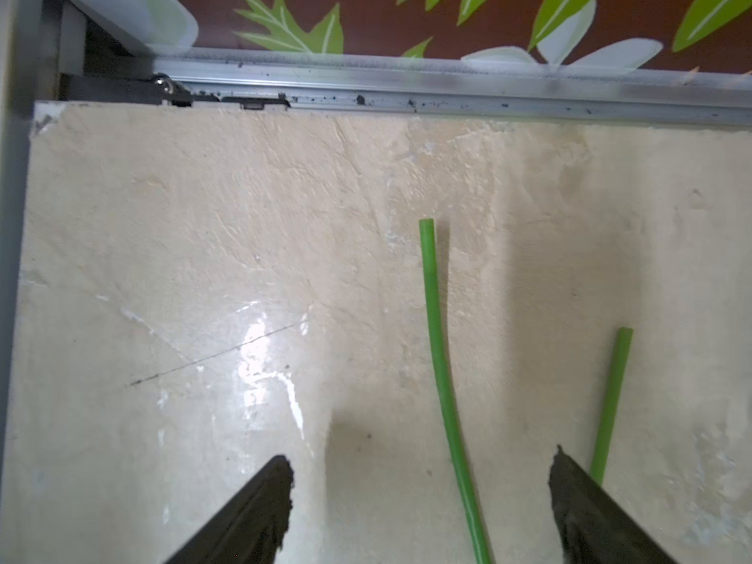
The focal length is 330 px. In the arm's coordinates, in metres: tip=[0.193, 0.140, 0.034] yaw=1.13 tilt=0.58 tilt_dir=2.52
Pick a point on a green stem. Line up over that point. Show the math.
Green stem: pixel (426, 225)
Where the gripper would land: (417, 442)
Error right in the picture ≈ 0.004 m
Error up in the picture ≈ 0.076 m
Picture right, in the arm's axes = (cos(yaw), sin(yaw)) = (cos(1.13), sin(1.13)) = (0.427, 0.904)
Picture up, in the arm's axes = (-sin(yaw), cos(yaw)) = (-0.904, 0.427)
Move = error right × picture right + error up × picture up = 0.004 × (0.427, 0.904) + 0.076 × (-0.904, 0.427) = (-0.067, 0.036) m
Target = tip + move = (0.193, 0.140) + (-0.067, 0.036) = (0.126, 0.176) m
Distance to move = √((-0.067)² + 0.036²) = 0.076 m
Lined up before the move (within 0.02 m)? 0.076 ≥ 0.02, so no
